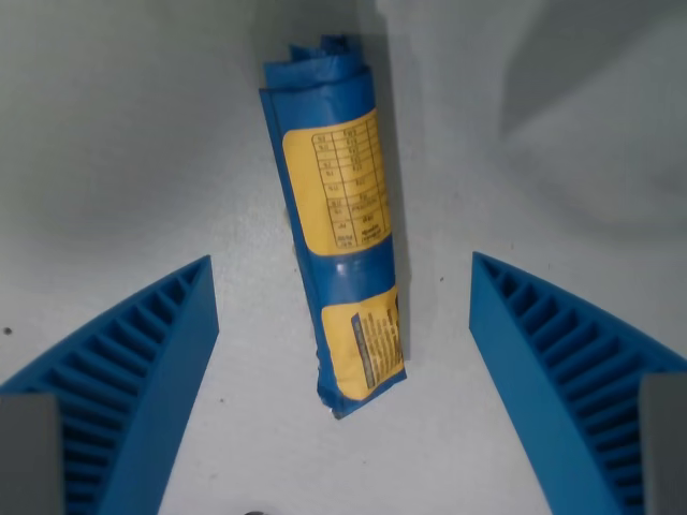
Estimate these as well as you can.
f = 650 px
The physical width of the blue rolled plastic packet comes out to 4 cm.
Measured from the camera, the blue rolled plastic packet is 22 cm away.
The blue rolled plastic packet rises 3 cm from the table.
